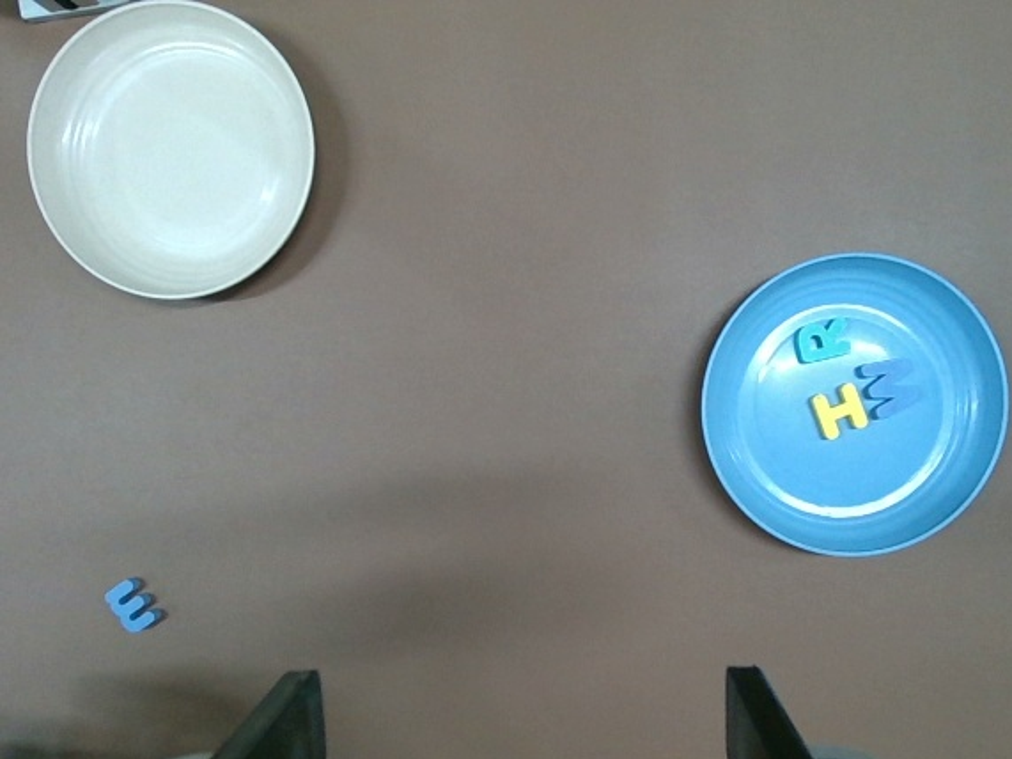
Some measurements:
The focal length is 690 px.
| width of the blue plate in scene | 0.20 meters |
